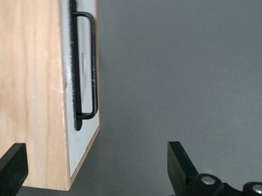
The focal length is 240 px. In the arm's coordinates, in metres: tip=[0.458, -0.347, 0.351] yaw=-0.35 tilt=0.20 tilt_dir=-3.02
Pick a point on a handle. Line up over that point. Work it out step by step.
Handle: at (94, 67)
Where the gripper would land: (138, 65)
Error right in the picture ≈ -0.055 m
Error up in the picture ≈ 0.025 m
Picture right, in the arm's axes = (cos(yaw), sin(yaw)) = (cos(-0.35), sin(-0.35)) = (0.939, -0.343)
Picture up, in the arm's axes = (-sin(yaw), cos(yaw)) = (0.343, 0.939)
Move = error right × picture right + error up × picture up = -0.055 × (0.939, -0.343) + 0.025 × (0.343, 0.939) = (-0.043, 0.042) m
New position = tip + move = (0.458, -0.347) + (-0.043, 0.042) = (0.415, -0.305) m
Distance to move = √((-0.043)² + 0.042²) = 0.060 m
Lined up to begin with (within 0.02 m)? 0.060 ≥ 0.02, so no
